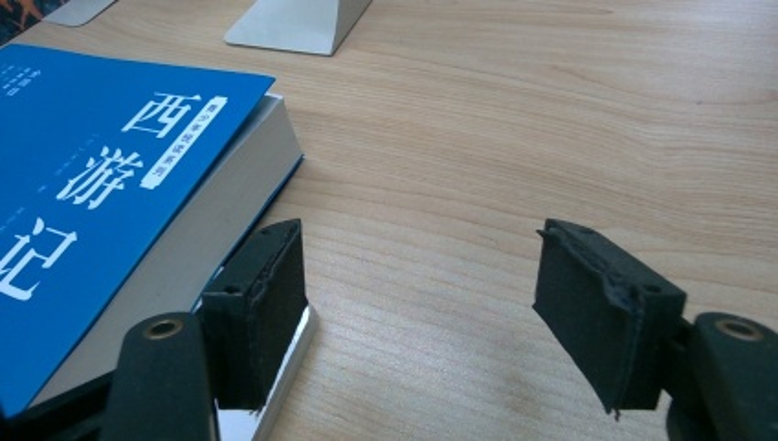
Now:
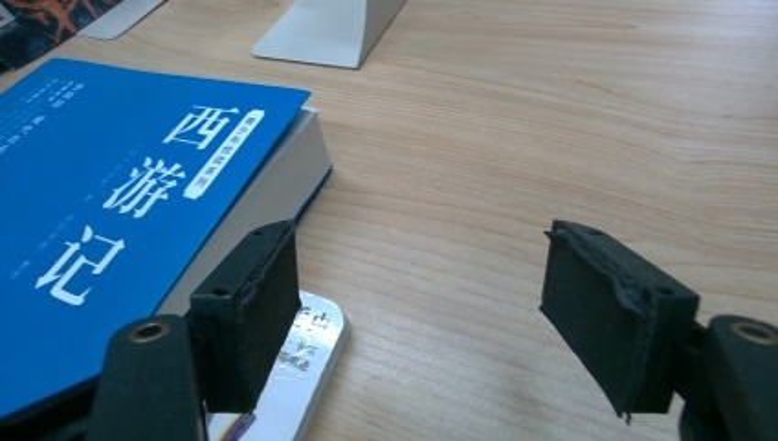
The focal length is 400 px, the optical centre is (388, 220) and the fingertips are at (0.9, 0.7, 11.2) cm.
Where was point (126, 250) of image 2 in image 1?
[78, 242]
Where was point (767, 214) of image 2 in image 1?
[736, 199]
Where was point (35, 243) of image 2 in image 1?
out of view
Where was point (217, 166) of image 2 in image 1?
[176, 155]
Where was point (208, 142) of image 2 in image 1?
[168, 130]
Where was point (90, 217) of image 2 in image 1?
[43, 209]
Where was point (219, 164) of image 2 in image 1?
[178, 153]
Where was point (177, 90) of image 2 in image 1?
[137, 77]
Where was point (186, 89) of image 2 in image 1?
[147, 75]
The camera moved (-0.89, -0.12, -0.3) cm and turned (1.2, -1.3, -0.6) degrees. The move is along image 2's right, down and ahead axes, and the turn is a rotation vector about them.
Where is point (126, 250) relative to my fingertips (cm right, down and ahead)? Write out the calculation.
Match in image 1: (78, 242)
Lens distortion: small
Corrected for the turn = (78, 242) rotated by (-1.2, 1.3, 0.6) degrees = (92, 247)
Shift in x = 92 − 126 = -34 px
Pixels from centre = 92 − 388 = -296 px
Depth = (focal length × move right − pixels from centre × move ahead) / shift = (400 × (-0.89) − (-296) × (-0.3)) / (-34) = (-356 − 88.8) / (-34) = -444.8 / (-34) = 13.1 cm
Right of the camera = (x − centre x) × depth / focal length = (126 − 388) × 13.1 / 400 = -8.6 cm
Down from the camera = (y − centre y) × depth / focal length = (250 − 220) × 13.1 / 400 = 1.0 cm
From the fingertips = (right, down, depth) − fingertips = (-8.6, 1.0, 13.1) − (0.9, 0.7, 11.2) = (-9.5, 0.3, 1.9) cm
Between the fingers? no
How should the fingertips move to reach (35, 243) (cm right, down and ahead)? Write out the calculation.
Match in image 1: out of view, so can't triangulate
Depth ≈ 13.5 cm
Right of the camera = (x − centre x) × depth / focal length = (35 − 388) × 13.5 / 400 = -11.9 cm
Down from the camera = (y − centre y) × depth / focal length = (243 − 220) × 13.5 / 400 = 0.8 cm
From the fingertips = (right, down, depth) − fingertips = (-11.9, 0.8, 13.5) − (0.9, 0.7, 11.2) = (-12.8, 0.1, 2.3) cm
Between the fingers? no
